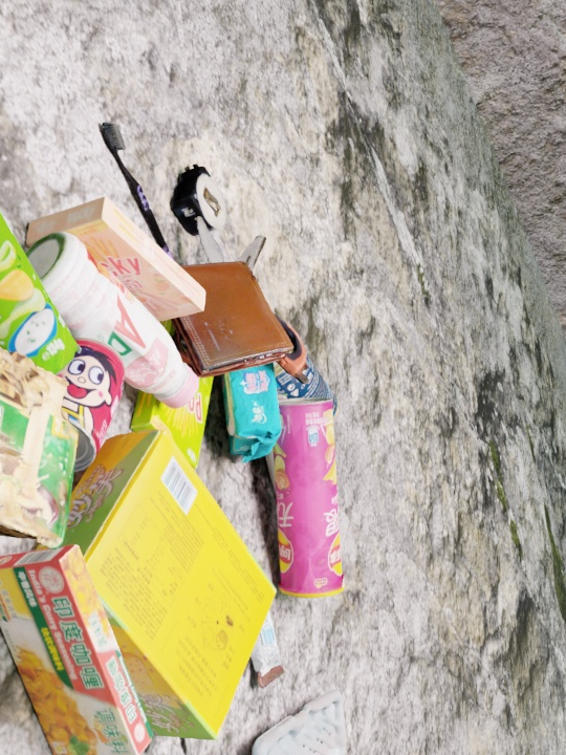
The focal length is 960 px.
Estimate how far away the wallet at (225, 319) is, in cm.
93.1
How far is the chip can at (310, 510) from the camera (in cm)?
104.9
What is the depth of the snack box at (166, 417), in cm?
94.8
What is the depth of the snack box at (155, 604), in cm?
78.9
